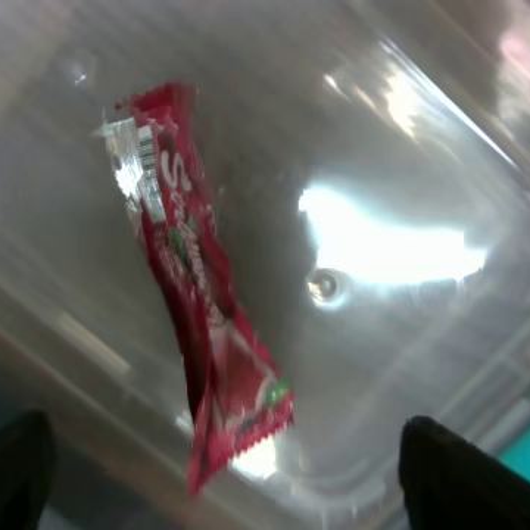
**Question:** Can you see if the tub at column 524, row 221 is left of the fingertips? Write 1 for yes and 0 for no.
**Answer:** 0

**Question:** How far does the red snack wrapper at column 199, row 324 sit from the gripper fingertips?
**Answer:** 53 mm.

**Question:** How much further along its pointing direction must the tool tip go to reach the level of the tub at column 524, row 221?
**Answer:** 98 mm.

